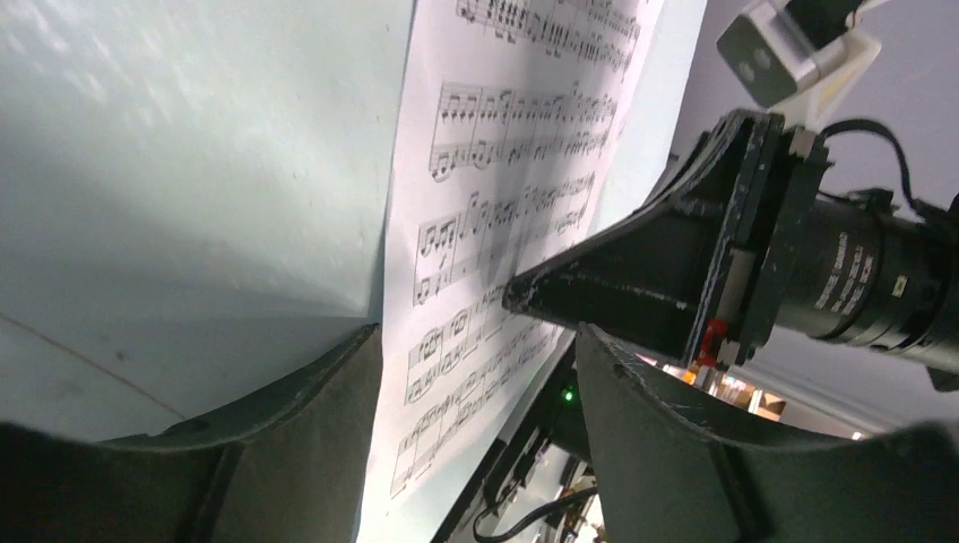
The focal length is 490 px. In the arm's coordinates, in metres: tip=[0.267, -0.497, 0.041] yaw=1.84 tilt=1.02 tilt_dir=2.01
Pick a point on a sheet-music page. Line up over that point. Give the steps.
Sheet-music page: pixel (524, 68)
Spot straight below the gripper: (416, 301)
Gap right in the image ≈ 0.061 m
Gap up in the image ≈ 0.057 m
Image right, in the arm's axes = (cos(yaw), sin(yaw)) = (cos(1.84), sin(1.84)) = (-0.266, 0.964)
Image up, in the arm's axes = (-sin(yaw), cos(yaw)) = (-0.964, -0.266)
Move = gap right · image right + gap up · image up = 0.061 · (-0.266, 0.964) + 0.057 · (-0.964, -0.266) = (-0.071, 0.044) m
Target = tip + move = (0.267, -0.497) + (-0.071, 0.044) = (0.196, -0.453) m
Length of the move = √((-0.071)² + 0.044²) = 0.084 m
Lined up before moving (within 0.02 m)? 0.084 ≥ 0.02, so no
